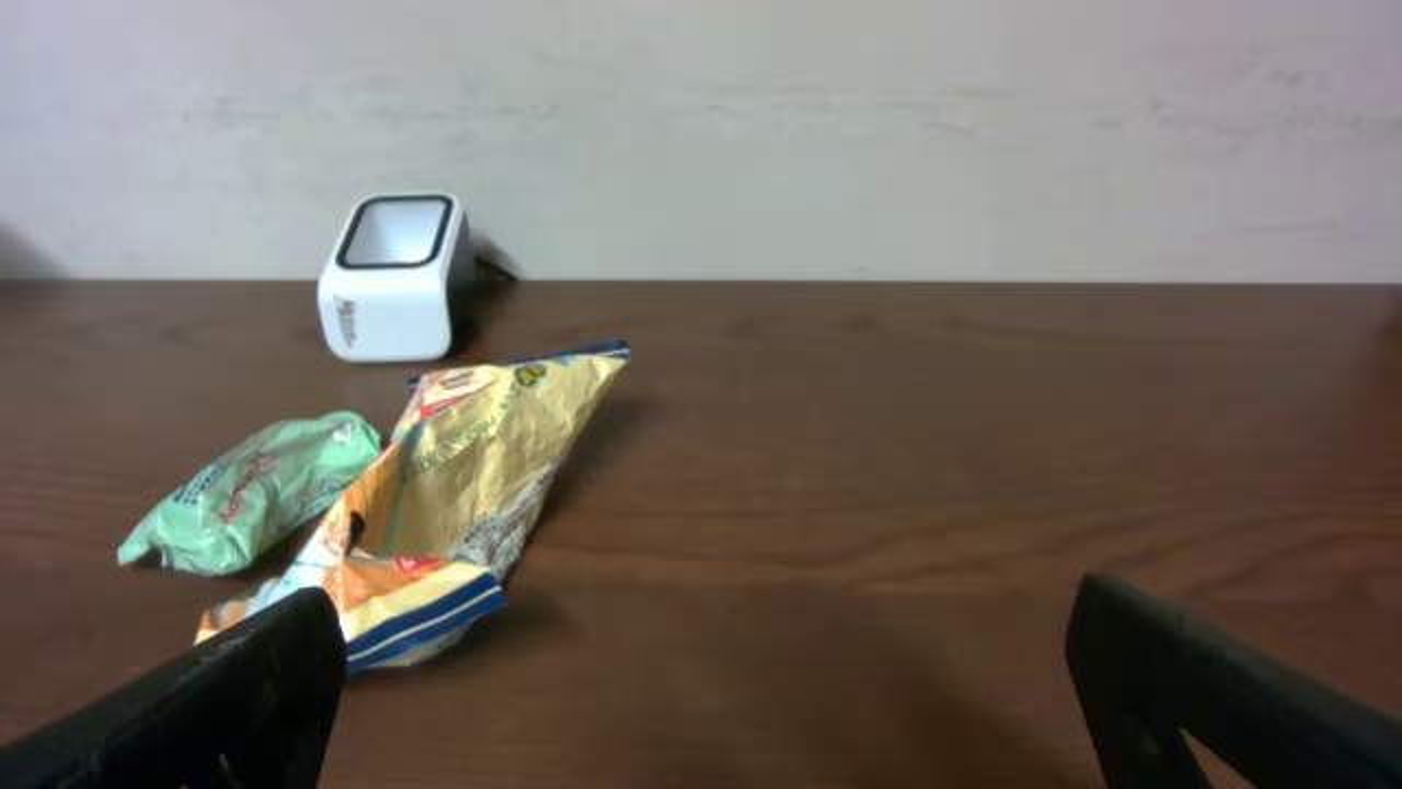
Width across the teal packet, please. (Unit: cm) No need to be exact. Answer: 5cm
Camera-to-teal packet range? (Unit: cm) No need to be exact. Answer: 34cm
